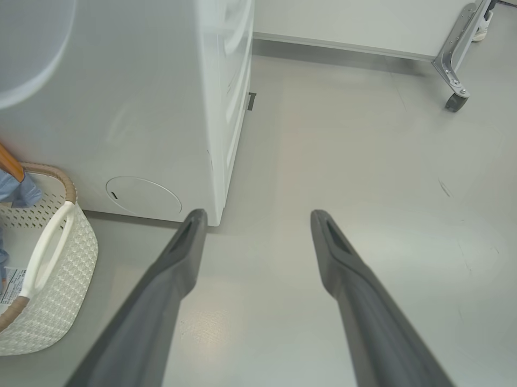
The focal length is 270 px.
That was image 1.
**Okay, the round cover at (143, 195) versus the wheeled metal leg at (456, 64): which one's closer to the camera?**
It's the round cover.

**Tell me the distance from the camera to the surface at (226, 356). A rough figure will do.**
Maybe 0.32 metres.

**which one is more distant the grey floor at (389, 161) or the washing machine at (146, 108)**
Farther: the grey floor

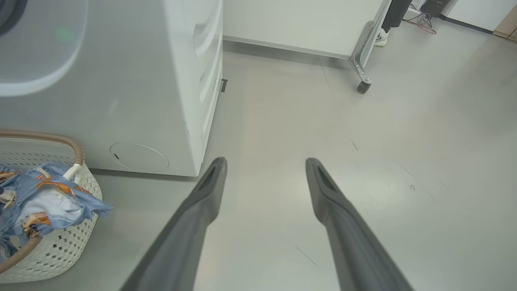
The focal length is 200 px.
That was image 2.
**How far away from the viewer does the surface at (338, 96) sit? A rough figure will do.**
It's about 0.81 metres away.

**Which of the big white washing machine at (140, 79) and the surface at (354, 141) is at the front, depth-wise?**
It's the big white washing machine at (140, 79).

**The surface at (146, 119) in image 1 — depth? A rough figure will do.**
0.27 metres.

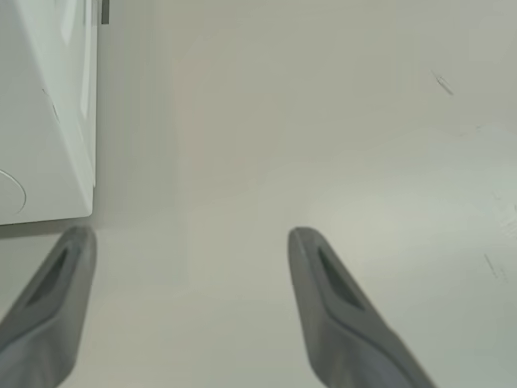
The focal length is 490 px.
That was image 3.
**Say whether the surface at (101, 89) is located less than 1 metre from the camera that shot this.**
yep

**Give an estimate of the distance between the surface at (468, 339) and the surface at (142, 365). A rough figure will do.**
Around 0.29 metres, point to point.

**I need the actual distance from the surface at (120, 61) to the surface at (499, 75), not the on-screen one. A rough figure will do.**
Just about 0.50 metres.

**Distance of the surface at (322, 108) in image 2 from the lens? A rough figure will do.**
Close to 0.74 metres.

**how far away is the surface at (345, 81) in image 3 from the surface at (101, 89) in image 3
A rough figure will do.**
About 0.32 metres, straight-line.

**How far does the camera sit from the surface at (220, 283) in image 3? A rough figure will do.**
Roughly 0.47 metres from the viewpoint.

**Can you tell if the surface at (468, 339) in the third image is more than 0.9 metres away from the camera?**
nope

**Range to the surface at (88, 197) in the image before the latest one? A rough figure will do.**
Roughly 0.25 metres from the viewpoint.

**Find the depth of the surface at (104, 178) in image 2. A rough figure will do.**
The depth is 0.43 metres.

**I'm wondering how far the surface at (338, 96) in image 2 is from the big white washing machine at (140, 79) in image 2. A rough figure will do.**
Around 0.73 metres, point to point.

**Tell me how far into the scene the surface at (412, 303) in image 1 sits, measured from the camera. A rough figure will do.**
0.40 metres, roughly.

